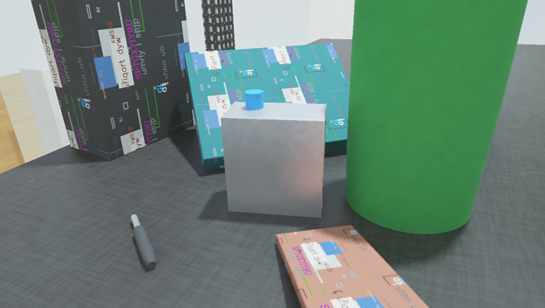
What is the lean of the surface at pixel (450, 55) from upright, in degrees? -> 0
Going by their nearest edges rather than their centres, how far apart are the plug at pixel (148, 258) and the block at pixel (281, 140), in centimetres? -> 5.7
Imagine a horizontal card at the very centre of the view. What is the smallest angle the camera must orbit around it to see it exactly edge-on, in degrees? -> 24
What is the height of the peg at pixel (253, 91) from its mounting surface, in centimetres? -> 1.1
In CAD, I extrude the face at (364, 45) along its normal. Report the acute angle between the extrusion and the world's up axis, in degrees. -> 90
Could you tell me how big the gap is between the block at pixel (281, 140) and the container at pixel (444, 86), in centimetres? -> 1.5
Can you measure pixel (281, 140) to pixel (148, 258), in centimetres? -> 10.3
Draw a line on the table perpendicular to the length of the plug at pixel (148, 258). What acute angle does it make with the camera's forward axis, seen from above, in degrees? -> 61
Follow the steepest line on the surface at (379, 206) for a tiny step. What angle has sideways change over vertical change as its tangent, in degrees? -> 2
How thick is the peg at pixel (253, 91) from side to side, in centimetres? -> 1.2
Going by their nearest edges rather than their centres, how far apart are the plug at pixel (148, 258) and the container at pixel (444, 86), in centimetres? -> 13.4
